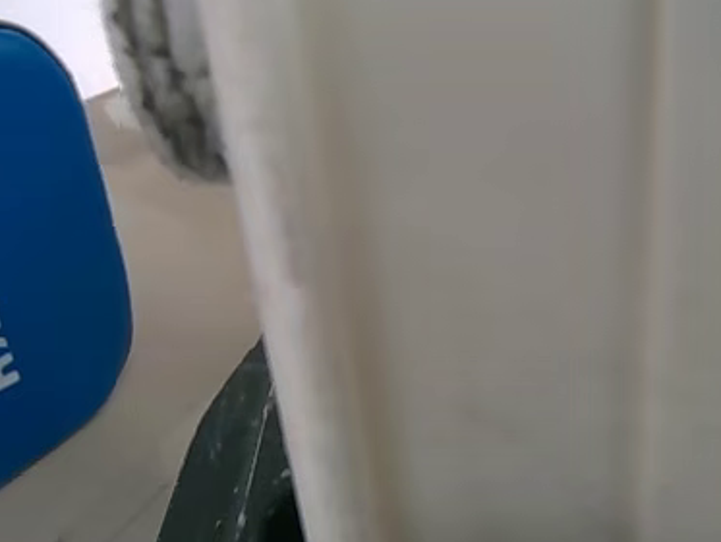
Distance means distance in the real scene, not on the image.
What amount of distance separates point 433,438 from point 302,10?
33 mm

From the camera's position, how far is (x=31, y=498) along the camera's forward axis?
0.345 m

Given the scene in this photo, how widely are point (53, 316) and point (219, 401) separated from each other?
295 millimetres

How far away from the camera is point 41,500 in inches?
13.55

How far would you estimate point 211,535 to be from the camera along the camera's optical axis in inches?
2.55

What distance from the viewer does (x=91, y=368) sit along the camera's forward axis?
1.218 ft

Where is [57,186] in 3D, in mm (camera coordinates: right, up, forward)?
(-125, 36, 326)

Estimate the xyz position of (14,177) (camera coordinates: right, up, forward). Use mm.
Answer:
(-135, 37, 308)

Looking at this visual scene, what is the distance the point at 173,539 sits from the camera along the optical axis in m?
0.065

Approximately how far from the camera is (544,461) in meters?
0.059

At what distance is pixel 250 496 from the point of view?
0.067 metres

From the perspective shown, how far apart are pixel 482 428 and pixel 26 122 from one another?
291mm

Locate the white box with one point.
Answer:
[584,119]

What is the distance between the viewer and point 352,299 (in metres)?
0.058
